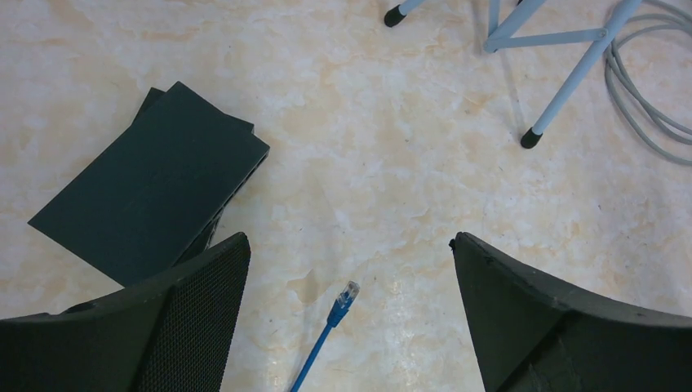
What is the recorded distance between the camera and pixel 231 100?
0.372 meters

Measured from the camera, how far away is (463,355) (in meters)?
0.368

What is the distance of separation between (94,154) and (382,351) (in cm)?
33.1

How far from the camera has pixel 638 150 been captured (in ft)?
1.709

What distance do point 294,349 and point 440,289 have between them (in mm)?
163

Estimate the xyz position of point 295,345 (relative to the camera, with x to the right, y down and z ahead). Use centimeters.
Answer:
(-5.2, 13.9, 32.7)

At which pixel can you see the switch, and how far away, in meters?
(155, 196), 0.281 meters

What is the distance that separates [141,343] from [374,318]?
30.3 cm

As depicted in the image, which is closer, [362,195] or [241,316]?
[241,316]

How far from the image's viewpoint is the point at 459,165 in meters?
0.428

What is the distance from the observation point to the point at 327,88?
40.7 centimetres

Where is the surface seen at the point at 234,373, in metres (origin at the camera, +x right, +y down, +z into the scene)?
(-0.103, 0.156, 0.308)

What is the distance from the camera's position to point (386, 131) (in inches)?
16.28

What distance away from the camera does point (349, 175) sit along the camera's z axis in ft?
1.267

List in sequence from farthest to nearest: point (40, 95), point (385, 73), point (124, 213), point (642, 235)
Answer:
point (642, 235) > point (385, 73) > point (40, 95) > point (124, 213)

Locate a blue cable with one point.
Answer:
(314, 355)

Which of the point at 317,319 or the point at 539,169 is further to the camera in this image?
the point at 539,169

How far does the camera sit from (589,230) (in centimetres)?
45.6

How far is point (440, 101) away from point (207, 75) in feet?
0.902

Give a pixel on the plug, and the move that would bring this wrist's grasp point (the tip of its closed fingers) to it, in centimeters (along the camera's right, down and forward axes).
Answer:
(348, 291), offset (-0.3, 6.5, 16.2)
